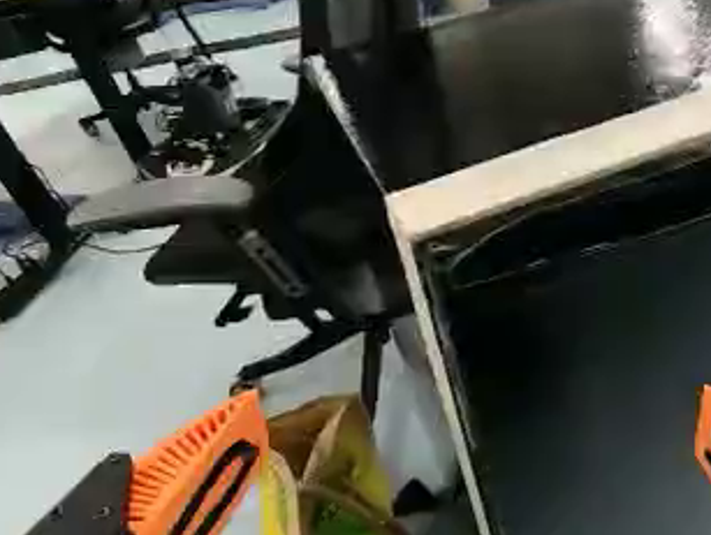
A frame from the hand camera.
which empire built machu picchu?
machu picchu was built by the inca empire.
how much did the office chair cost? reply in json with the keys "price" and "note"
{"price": null, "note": "can't tell the chair's price from a photo"}
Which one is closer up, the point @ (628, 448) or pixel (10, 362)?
point @ (628, 448)
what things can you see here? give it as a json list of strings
["black office chair", "orange and black gripper fingers", "yellow and brown bag", "black surface with a pale edge", "cables", "pale floor"]
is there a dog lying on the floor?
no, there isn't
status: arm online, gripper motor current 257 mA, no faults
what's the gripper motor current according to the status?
the gripper motor current is 257 mA.
